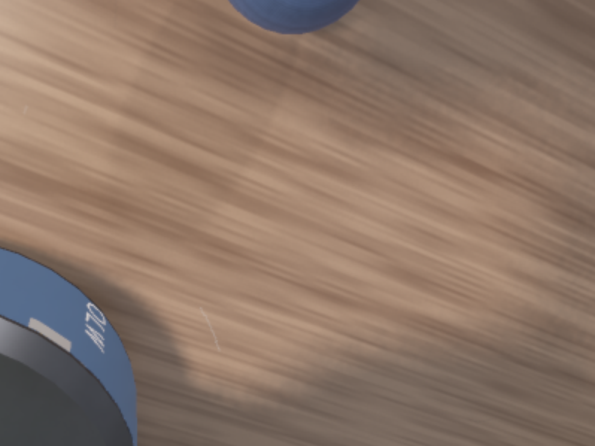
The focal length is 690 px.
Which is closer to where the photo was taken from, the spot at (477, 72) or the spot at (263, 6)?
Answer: The spot at (263, 6)
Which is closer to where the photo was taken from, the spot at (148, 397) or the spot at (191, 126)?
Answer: The spot at (191, 126)
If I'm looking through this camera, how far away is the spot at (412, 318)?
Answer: 17.3 centimeters
